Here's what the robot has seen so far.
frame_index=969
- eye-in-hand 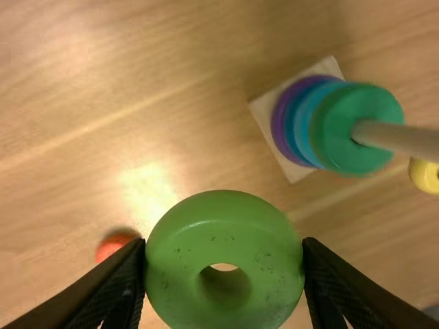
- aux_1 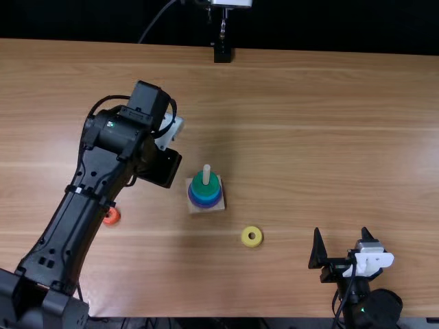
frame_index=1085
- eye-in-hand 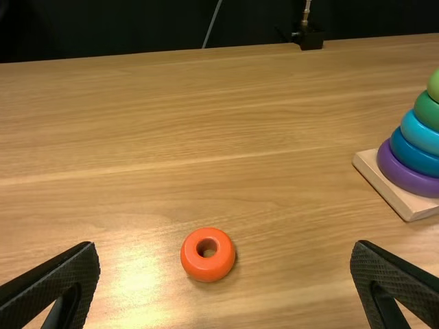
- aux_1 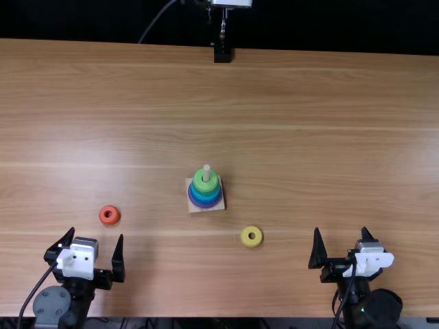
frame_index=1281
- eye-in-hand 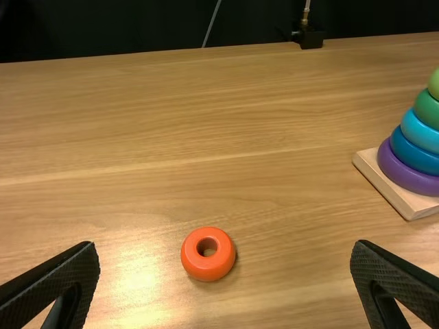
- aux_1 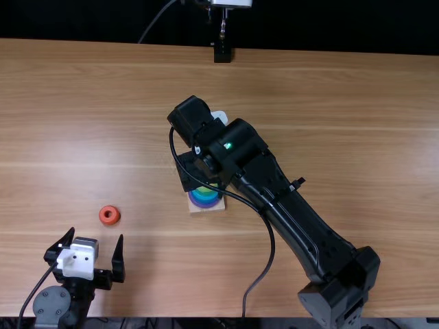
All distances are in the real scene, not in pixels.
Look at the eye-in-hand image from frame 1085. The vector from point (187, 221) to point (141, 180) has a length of 0.078 m.
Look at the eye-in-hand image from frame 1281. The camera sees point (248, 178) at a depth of 0.290 m.
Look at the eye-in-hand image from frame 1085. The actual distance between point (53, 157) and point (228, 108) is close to 0.238 m.
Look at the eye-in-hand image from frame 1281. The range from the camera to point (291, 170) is 0.299 m.
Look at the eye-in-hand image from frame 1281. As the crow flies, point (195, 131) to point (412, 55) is 0.470 m.
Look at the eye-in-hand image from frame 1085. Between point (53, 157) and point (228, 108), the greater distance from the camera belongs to point (228, 108).
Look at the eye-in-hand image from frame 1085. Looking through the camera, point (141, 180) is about 0.293 m away.
